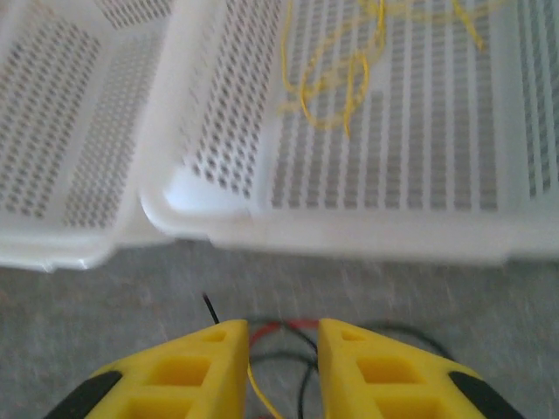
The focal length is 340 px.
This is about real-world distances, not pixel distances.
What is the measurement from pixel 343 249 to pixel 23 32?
1.476 feet

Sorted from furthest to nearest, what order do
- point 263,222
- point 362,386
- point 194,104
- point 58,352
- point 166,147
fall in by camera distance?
point 58,352 > point 194,104 > point 166,147 > point 263,222 > point 362,386

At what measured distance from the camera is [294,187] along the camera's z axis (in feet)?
0.955

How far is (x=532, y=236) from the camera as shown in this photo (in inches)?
5.20

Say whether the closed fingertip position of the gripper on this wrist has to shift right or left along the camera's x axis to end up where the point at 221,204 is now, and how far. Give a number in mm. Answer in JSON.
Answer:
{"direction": "left", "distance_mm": 47}

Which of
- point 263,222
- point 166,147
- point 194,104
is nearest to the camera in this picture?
point 263,222

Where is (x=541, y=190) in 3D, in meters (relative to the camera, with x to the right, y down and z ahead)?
(0.153, -0.009, 0.199)

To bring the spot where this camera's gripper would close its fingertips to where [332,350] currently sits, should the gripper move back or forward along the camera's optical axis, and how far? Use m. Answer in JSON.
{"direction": "back", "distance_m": 0.021}

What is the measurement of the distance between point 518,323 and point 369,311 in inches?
3.61

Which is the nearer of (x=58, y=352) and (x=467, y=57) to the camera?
(x=467, y=57)

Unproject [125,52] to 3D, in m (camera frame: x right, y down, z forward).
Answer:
(-0.209, -0.204, 0.448)

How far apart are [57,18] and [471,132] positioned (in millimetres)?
479

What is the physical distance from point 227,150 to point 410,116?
0.485ft

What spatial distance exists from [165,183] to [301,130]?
0.135m

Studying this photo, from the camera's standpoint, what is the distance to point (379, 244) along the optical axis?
154mm

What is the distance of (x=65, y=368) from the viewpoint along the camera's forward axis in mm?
336

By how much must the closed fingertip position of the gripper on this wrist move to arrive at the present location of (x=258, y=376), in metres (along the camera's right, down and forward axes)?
(-0.019, 0.096, 0.168)

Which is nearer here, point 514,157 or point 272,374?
point 514,157

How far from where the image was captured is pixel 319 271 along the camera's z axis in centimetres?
26.8

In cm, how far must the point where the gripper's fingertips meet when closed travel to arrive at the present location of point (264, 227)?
8.7

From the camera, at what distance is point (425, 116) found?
265 millimetres

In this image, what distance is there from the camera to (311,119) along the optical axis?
0.304 m

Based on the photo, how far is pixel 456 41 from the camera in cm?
27.4

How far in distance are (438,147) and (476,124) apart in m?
0.031

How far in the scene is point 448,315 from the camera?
0.226 m

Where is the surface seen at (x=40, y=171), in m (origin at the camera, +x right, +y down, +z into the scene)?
(-0.283, -0.041, 0.394)

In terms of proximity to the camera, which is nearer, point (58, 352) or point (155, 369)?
point (155, 369)
